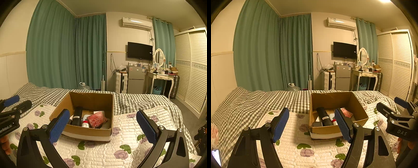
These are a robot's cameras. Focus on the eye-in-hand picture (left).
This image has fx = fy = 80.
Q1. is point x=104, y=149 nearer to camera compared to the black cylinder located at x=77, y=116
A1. yes

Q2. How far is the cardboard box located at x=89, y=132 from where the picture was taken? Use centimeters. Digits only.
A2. 21.1

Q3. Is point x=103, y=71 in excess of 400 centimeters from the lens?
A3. no

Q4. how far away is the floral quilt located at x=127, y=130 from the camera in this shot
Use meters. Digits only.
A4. 0.289

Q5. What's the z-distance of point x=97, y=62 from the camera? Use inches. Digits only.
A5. 86.4

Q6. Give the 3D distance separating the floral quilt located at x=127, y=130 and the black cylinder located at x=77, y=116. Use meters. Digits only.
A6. 0.222

